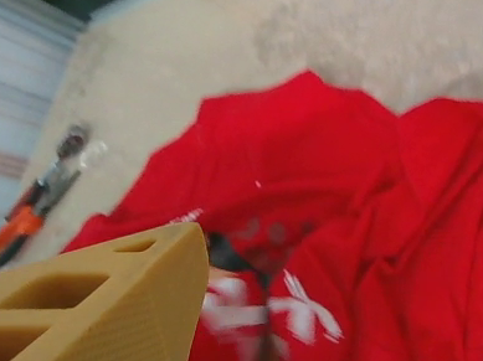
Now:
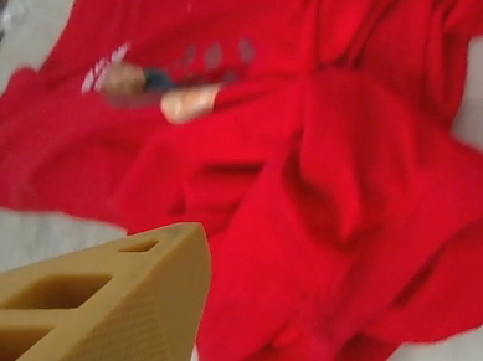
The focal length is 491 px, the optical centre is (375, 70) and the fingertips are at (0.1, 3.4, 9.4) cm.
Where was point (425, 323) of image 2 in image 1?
out of view
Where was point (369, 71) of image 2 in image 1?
[420, 278]
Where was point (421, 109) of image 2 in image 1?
[467, 323]
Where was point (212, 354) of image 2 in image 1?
out of view
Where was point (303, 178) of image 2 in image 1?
out of view
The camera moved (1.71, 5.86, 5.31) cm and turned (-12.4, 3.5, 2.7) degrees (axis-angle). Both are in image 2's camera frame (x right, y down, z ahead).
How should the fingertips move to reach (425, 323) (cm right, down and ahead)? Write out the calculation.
Match in image 1: out of view, so can't triangulate
Depth ≈ 20.9 cm
Right of the camera = (x - centre x) × depth / focal length = (425 - 375) × 20.9 / 491 = 2.1 cm
Down from the camera = (y - centre y) × depth / focal length = (323 - 70) × 20.9 / 491 = 10.8 cm
Offset = (right, down, depth) - fingertips = (2.1, 10.8, 20.9) - (0.1, 3.4, 9.4) = (2.0, 7.4, 11.5) cm
Between the fingers? no
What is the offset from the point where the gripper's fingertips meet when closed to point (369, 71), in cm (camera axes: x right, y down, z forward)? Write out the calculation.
Match in image 1: (420, 278)
Lens distortion: small
Without the rotation = (420, 278) rotated by (12.4, -3.5, -2.7) degrees = (395, 160)
Disparity in y = 160 - 71 = 89 px
Pixels from centre = 160 - 70 = 90 px
Depth = (focal length × move down - pixels from centre × move ahead) / disparity = (491 × 5.86 - 90 × 5.31) / 89 = (2877.26 - 477.9) / 89 = 2399.36 / 89 = 27.0 cm
Right of the camera = (x - centre x) × depth / focal length = (369 - 375) × 27.0 / 491 = -0.3 cm
Down from the camera = (y - centre y) × depth / focal length = (71 - 70) × 27.0 / 491 = 0.1 cm
Offset = (right, down, depth) - fingertips = (-0.3, 0.1, 27.0) - (0.1, 3.4, 9.4) = (-0.4, -3.3, 17.6) cm
Between the fingers? no
